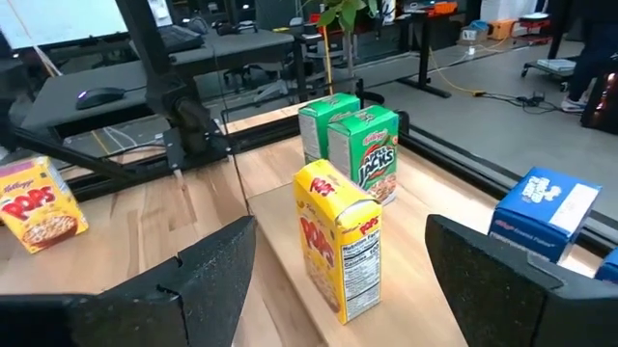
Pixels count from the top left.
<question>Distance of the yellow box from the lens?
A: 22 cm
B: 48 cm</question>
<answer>A</answer>
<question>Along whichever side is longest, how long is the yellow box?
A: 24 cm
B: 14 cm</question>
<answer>B</answer>
